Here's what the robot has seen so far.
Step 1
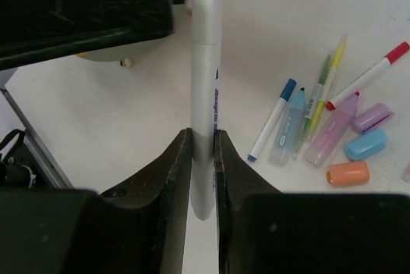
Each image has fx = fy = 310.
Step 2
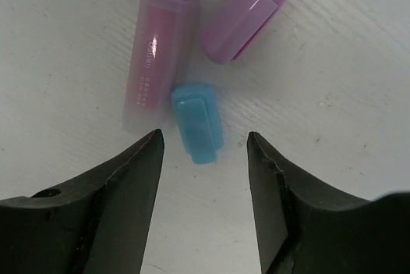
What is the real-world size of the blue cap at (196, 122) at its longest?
4.7 centimetres
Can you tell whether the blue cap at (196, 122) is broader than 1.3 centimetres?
yes
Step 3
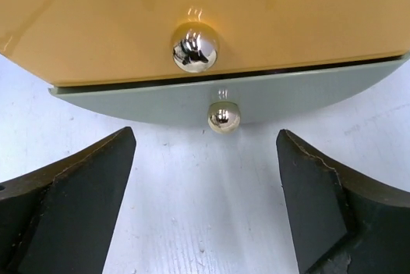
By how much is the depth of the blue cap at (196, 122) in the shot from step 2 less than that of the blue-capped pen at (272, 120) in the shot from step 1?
23.7 centimetres
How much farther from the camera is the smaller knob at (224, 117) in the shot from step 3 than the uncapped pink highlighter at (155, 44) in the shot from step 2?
2.4 centimetres
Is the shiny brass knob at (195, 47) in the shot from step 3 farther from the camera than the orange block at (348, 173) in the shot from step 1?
no
